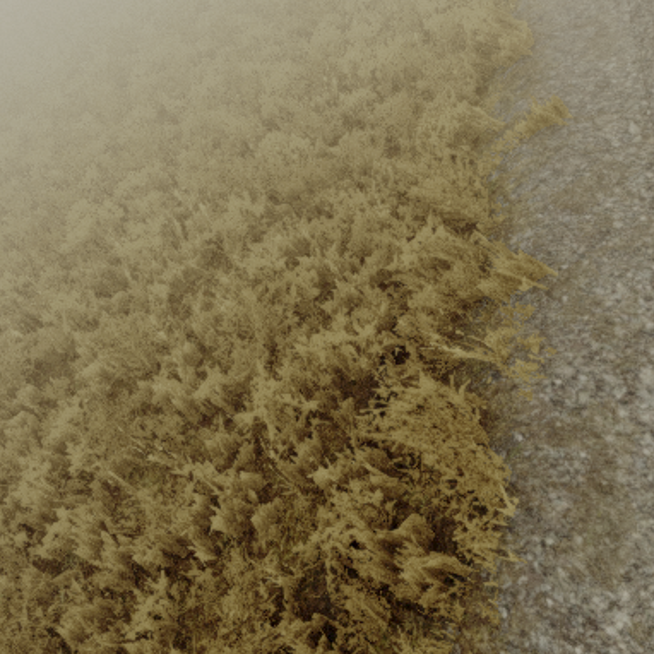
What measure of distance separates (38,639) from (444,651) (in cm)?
285

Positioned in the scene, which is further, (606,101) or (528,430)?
(606,101)

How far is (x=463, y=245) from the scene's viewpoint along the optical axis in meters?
4.86

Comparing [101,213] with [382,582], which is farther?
[101,213]

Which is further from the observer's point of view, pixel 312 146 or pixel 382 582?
pixel 312 146

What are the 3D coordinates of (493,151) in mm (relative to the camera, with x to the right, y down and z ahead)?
(1662, -1806, 5639)

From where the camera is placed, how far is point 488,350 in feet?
14.1

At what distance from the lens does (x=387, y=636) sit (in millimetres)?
3607

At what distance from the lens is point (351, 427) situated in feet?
13.8

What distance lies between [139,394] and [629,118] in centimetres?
521

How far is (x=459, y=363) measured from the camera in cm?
447

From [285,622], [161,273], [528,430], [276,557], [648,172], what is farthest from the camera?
[161,273]

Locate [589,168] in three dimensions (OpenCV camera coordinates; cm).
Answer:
(219, -136, 480)

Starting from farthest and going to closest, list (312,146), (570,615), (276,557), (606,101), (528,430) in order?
(312,146), (606,101), (276,557), (528,430), (570,615)

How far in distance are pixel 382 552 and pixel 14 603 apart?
111 inches

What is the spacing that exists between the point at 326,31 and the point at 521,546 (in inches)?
327

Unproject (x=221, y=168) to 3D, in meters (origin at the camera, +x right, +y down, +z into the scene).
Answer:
(-1.39, -2.09, 6.89)

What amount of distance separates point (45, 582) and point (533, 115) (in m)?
5.95

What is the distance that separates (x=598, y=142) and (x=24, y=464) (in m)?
5.93

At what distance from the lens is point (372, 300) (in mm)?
4899

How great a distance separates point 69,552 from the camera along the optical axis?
183 inches

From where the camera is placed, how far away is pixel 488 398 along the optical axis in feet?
13.3

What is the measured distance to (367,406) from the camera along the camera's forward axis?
15.3 feet
